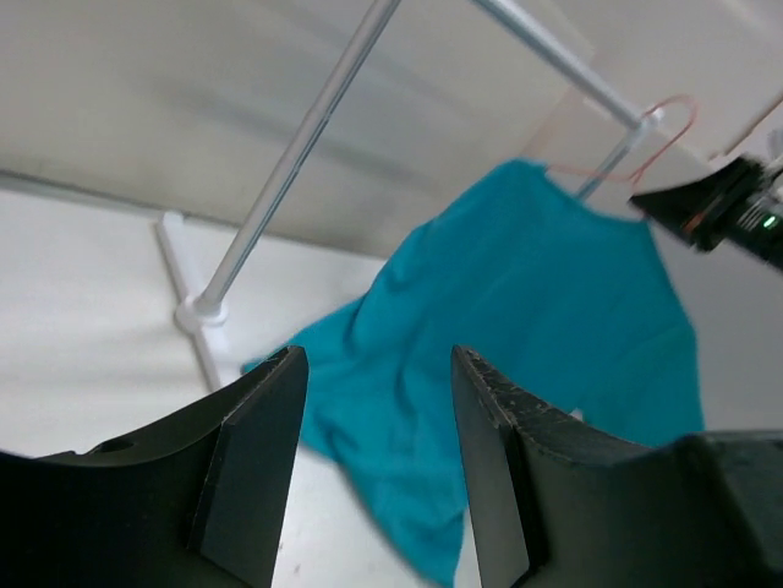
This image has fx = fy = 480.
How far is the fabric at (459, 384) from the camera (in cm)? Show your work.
Real size ≈ 45.3 cm
Endpoints: (338, 461), (659, 260)
Size in pixels = sqrt((659 - 338)^2 + (461 - 260)^2) = 379 px
Distance from the camera = focal length * real size / size in pixels = 480 * 45.3 / 379 = 57.4 cm
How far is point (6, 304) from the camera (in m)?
0.484
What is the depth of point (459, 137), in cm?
91.8
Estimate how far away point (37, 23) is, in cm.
51.3
